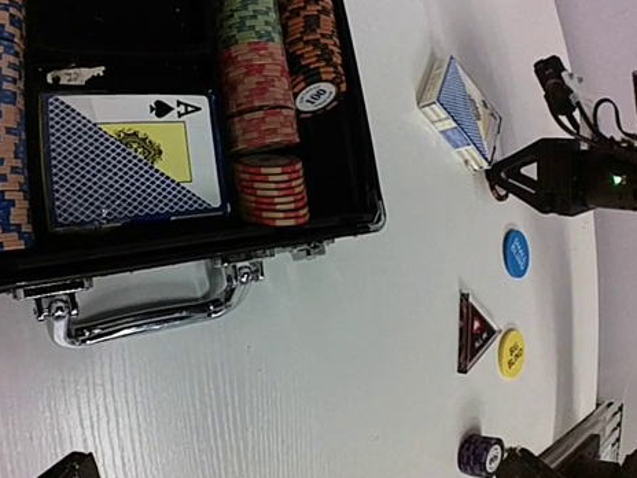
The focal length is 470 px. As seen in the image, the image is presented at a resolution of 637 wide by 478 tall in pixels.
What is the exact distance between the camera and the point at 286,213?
0.24m

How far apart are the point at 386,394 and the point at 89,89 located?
281mm

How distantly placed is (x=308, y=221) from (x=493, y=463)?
29.9 centimetres

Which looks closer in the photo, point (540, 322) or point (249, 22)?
point (249, 22)

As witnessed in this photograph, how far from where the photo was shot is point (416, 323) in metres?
0.36

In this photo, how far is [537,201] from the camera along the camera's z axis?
39.1 cm

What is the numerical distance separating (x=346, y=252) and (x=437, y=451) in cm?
19.7

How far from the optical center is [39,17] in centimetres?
18.9

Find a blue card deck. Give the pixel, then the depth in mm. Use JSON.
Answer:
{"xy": [128, 157], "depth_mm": 206}

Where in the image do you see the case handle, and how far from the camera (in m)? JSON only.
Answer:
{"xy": [142, 315], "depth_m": 0.223}

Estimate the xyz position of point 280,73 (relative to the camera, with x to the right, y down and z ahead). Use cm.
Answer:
(-2.0, -8.9, 24.1)

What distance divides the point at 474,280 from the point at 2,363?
0.38m

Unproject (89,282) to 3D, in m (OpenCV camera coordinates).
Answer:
(-0.098, 0.019, 0.185)

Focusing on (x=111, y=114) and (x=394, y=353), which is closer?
(x=111, y=114)

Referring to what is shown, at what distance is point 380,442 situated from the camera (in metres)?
0.33

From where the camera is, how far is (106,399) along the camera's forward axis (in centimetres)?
21.3

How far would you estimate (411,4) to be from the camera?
0.41 metres

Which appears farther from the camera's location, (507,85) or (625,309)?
(625,309)

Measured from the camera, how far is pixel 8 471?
17.5 cm
